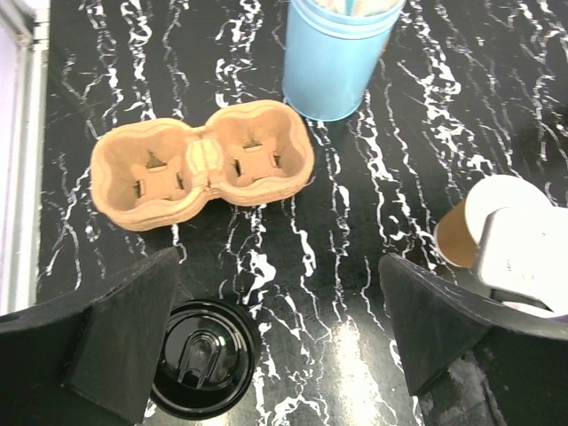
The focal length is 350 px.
The forward distance from the fingertips along the gripper's pointing direction to the tan pulp cup carrier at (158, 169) is 199 mm.
The remaining forward travel before the fingers are even with the light-blue cup is 249 mm.
The black lid lies roughly 170 mm from the fingertips.
